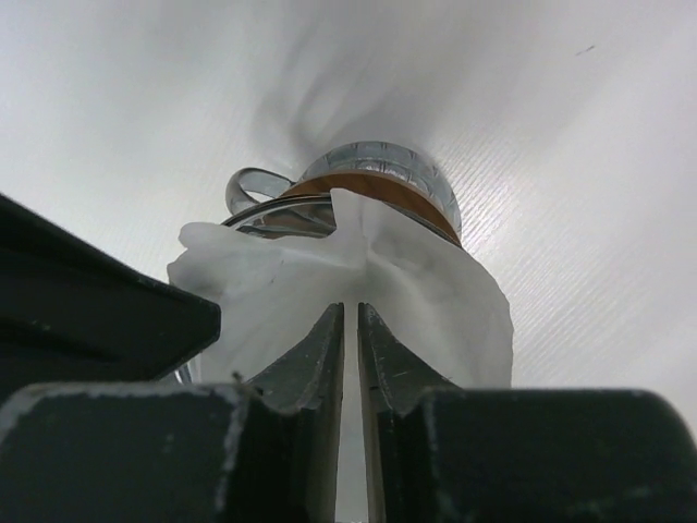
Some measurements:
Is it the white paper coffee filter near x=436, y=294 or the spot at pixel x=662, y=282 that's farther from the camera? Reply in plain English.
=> Between the spot at pixel x=662, y=282 and the white paper coffee filter near x=436, y=294, the one that lies farther from the camera is the spot at pixel x=662, y=282.
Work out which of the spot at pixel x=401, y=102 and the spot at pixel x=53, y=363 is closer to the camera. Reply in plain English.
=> For the spot at pixel x=401, y=102 versus the spot at pixel x=53, y=363, closer to the camera is the spot at pixel x=53, y=363.
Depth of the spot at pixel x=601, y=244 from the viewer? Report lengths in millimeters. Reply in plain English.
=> Relative to the camera, the spot at pixel x=601, y=244 sits at a depth of 272 millimetres.
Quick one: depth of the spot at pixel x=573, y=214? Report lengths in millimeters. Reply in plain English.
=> The depth of the spot at pixel x=573, y=214 is 267 millimetres.
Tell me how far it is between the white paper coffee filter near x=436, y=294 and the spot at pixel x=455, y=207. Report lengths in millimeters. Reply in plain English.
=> The vector from the white paper coffee filter near x=436, y=294 to the spot at pixel x=455, y=207 has a length of 131 millimetres.
